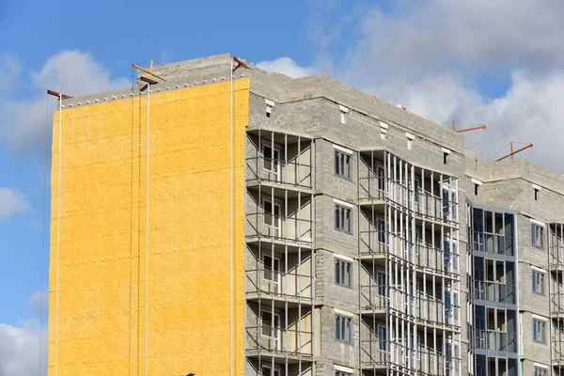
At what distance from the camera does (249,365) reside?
78.8 meters

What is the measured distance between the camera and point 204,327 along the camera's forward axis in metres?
79.8

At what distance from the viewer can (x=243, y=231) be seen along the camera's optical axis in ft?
262

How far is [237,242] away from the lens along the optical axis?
7988 cm

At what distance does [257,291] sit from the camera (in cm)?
7956

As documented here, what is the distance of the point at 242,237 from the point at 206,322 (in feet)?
14.6

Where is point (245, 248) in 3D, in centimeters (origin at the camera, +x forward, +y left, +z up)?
(7981, 173, -289)

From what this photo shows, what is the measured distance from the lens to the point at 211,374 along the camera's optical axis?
7912 cm

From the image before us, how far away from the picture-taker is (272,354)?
259 feet

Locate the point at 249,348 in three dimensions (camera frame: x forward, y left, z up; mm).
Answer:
(78938, 1531, -7567)

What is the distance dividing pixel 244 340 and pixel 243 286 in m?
2.61

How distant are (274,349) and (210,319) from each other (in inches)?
134

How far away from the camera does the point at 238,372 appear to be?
78500 mm

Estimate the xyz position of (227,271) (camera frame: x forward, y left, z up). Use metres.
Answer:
(79.69, 2.58, -3.96)

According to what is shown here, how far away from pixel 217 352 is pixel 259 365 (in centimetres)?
210

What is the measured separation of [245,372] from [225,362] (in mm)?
1100

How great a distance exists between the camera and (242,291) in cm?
7919
